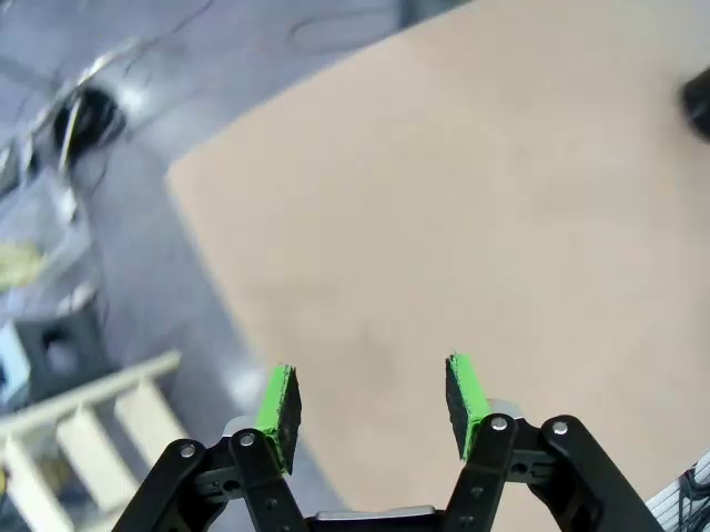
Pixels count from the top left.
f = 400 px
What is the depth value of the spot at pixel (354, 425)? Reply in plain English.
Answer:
About 36.2 cm from the camera.
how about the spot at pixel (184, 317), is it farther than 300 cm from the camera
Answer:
No
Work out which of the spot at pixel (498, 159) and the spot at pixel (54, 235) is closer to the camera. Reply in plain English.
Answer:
The spot at pixel (498, 159) is nearer.
